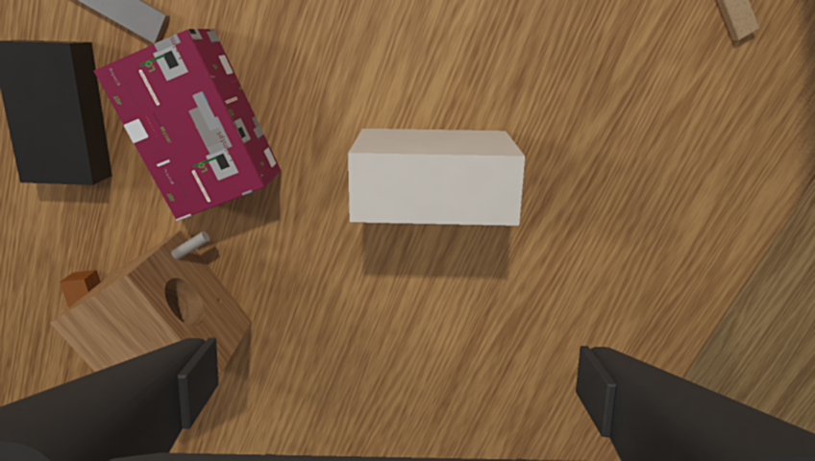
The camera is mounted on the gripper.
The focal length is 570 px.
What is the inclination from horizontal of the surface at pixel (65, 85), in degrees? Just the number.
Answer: 0
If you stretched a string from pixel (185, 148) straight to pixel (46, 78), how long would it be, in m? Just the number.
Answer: 0.116
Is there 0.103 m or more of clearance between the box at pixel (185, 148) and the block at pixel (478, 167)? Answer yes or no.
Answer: no
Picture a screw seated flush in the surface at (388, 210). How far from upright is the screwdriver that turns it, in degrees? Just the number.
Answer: 0
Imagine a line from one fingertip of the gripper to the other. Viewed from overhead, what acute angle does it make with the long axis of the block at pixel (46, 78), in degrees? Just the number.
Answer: 90
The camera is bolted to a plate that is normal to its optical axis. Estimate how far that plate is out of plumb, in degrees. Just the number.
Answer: 70
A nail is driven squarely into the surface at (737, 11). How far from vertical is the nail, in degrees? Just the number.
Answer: 0
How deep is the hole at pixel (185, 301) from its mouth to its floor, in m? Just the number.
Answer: 0.024
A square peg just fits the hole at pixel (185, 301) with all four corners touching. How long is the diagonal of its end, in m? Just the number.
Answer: 0.041
